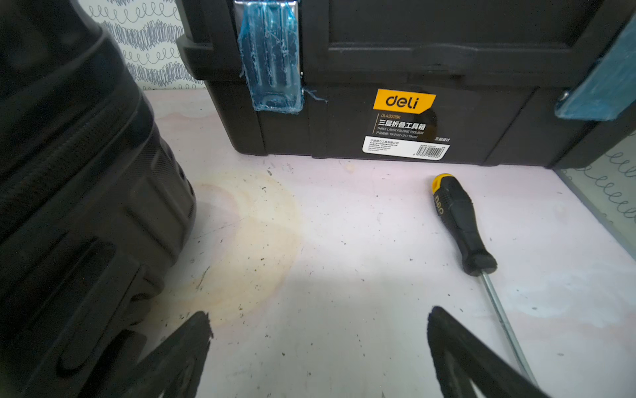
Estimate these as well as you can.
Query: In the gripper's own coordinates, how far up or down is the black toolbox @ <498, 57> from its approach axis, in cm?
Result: Up by 9.9 cm.
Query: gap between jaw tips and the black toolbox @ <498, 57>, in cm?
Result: 19.5 cm.
